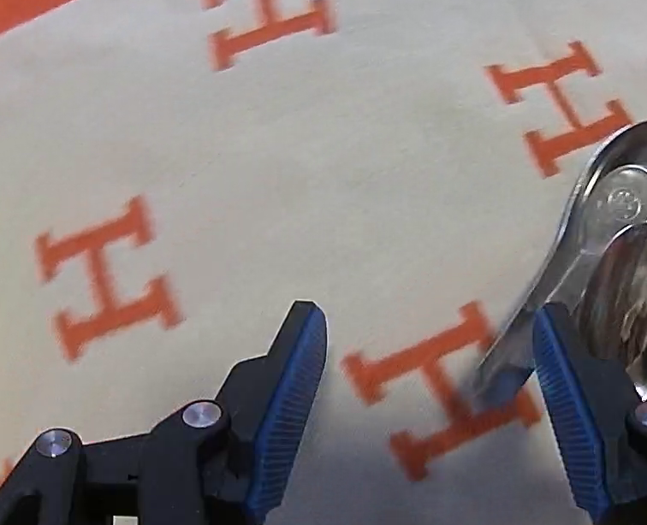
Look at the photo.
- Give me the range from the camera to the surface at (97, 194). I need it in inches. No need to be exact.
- 7 in.
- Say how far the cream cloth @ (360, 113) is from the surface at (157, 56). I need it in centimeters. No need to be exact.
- 8 cm.
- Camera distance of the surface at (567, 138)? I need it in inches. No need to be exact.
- 7 in.
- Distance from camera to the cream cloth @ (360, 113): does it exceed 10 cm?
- Yes.
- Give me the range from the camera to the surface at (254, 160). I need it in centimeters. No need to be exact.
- 17 cm.
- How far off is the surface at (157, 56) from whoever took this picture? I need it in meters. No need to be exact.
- 0.18 m.
